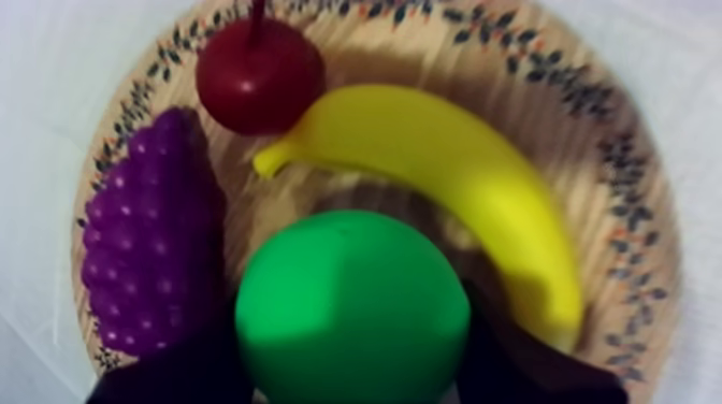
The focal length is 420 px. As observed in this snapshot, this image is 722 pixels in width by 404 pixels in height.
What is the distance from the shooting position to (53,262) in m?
0.218

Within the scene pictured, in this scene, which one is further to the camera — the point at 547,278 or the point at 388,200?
the point at 388,200

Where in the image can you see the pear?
[351,307]

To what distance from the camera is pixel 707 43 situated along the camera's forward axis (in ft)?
0.470

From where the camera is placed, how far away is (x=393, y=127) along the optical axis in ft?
0.454

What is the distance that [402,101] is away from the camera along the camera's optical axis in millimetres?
139

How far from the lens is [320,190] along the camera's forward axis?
0.571ft

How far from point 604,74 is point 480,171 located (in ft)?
0.239

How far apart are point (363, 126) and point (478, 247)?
0.066 metres

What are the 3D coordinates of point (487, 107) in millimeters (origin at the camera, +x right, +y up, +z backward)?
(45, 38, -158)

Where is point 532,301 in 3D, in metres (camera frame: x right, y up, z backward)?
(0.054, -0.033, -0.132)

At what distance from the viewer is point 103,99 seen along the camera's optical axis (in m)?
0.208

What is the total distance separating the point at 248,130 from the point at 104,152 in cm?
10.6

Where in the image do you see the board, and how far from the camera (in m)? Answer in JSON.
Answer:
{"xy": [634, 214], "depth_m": 0.142}

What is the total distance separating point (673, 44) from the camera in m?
0.147

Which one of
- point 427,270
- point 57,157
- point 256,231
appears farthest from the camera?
point 57,157

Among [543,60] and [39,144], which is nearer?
[543,60]

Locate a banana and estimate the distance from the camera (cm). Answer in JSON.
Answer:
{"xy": [451, 177], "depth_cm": 13.4}

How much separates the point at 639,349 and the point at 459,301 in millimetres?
101

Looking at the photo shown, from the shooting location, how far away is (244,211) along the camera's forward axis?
179 mm
